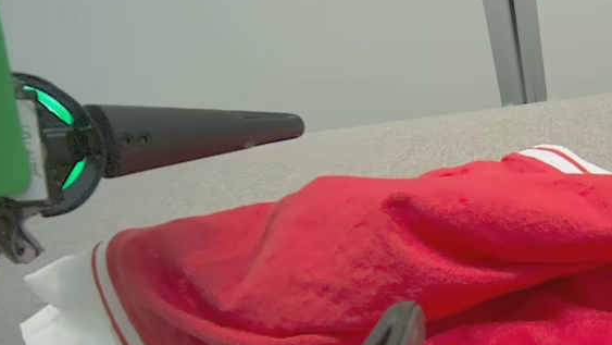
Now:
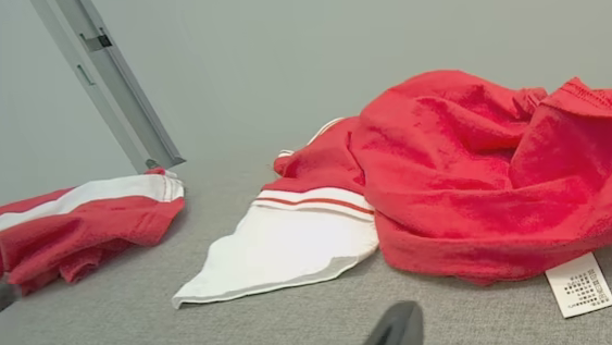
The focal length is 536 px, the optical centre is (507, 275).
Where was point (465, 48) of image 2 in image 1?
[320, 58]
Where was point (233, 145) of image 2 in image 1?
hidden
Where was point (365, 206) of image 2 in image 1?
hidden
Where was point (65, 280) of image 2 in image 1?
out of view
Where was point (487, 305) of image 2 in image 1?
out of view
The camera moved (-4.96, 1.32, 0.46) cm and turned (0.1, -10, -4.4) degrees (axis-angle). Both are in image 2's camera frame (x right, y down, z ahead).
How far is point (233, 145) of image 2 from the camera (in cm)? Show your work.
Same point in image 1: hidden, so can't triangulate
Depth ~ 107.9 cm
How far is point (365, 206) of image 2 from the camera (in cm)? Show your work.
Same point in image 1: hidden, so can't triangulate
Depth ~ 36.8 cm
